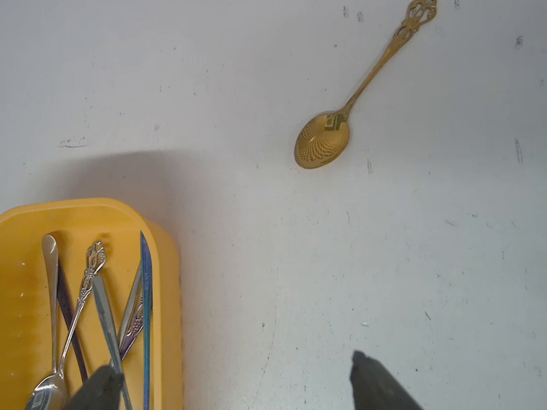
The spot at 117,294 is at a depth of 28 cm.
Relative to the camera, the spot at 535,369 sits at a depth of 26 cm.
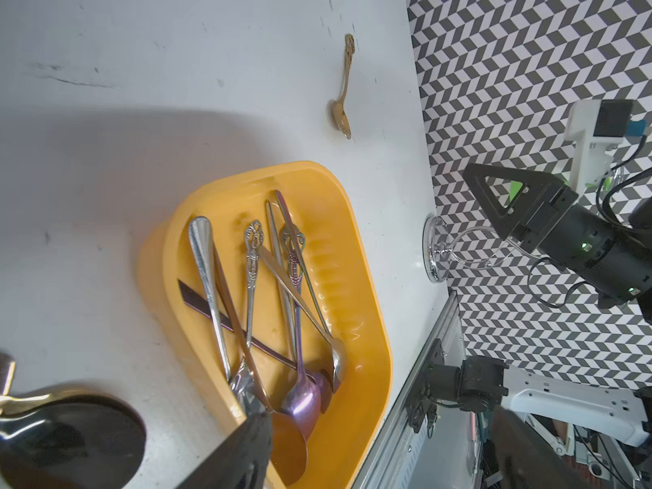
The spot at 286,122 is at a depth of 31 cm.
Relative to the camera, the spot at 238,408 sits at a depth of 16 cm.
